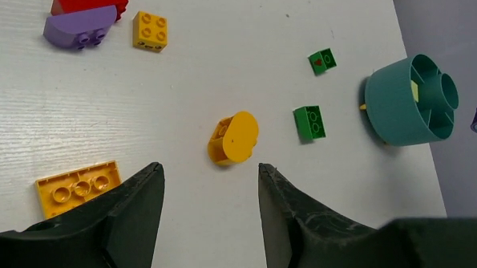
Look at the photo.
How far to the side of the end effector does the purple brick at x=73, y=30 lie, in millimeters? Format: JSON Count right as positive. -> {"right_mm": -125}
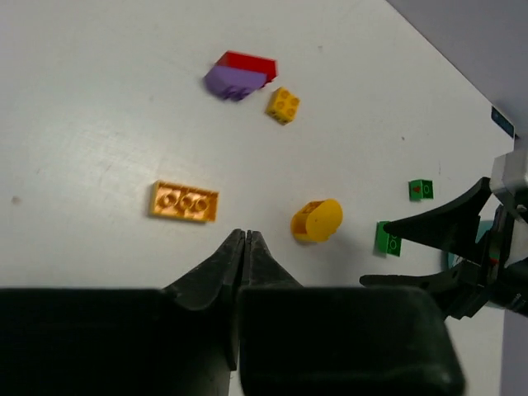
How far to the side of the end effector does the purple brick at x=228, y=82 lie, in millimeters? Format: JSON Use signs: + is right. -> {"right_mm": -28}
